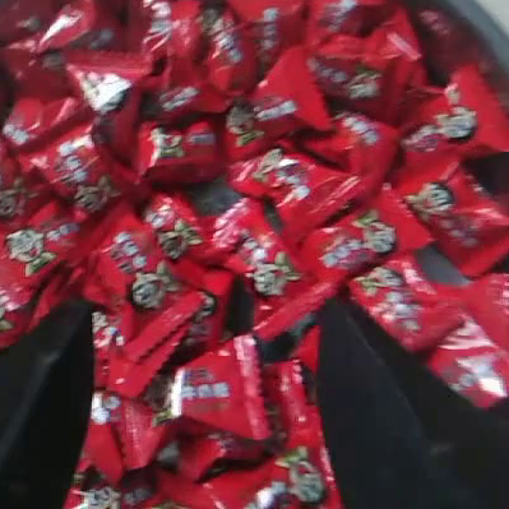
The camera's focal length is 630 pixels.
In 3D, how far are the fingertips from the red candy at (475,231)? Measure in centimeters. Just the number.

11.9

